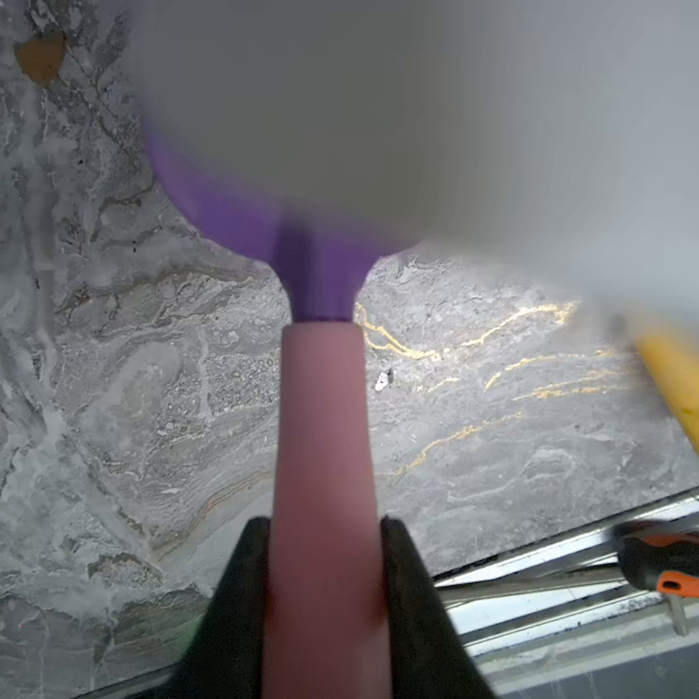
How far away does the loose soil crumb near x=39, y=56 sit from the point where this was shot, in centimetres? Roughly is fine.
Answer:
Looks like 20 centimetres.
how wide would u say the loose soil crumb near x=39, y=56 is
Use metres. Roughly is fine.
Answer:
roughly 0.02 metres
